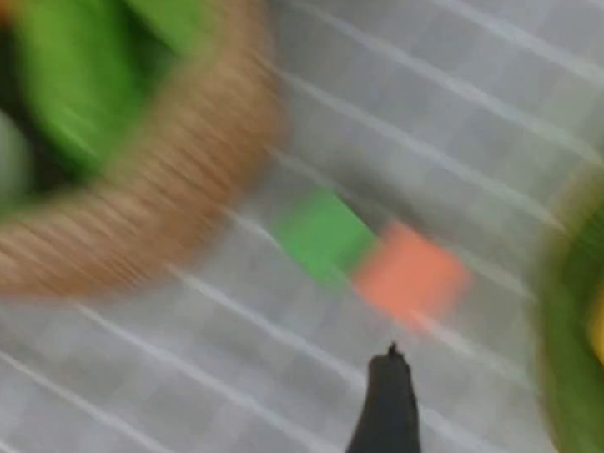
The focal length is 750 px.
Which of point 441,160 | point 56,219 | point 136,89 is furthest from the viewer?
point 441,160

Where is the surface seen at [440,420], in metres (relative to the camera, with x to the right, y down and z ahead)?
(0.063, 0.089, 0.348)

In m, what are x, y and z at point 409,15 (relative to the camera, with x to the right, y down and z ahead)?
(0.054, -0.107, 0.385)

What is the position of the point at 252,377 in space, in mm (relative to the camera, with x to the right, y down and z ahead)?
(-23, 71, 357)

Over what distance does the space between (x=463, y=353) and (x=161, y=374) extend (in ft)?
0.467

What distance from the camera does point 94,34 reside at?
321 mm

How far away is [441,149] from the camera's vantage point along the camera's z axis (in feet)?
1.212

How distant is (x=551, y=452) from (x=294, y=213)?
161 millimetres

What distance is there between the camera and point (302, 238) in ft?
1.099

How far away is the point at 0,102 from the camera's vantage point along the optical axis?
1.210ft

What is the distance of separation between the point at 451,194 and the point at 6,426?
0.785ft

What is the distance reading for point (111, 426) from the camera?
1.170 ft

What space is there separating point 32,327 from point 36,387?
2.9 cm

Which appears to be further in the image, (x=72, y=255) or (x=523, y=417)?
(x=523, y=417)

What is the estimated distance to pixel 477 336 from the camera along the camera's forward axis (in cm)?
35.3

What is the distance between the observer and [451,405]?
34.9cm

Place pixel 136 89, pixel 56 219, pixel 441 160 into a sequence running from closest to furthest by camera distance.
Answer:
pixel 56 219 → pixel 136 89 → pixel 441 160

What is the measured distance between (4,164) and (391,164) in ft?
0.584

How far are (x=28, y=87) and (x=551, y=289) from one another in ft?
0.880

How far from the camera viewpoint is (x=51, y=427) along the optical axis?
0.358 m

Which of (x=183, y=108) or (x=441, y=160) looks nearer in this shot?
(x=183, y=108)

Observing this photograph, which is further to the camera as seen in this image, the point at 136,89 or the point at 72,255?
the point at 136,89

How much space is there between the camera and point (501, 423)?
0.346 m
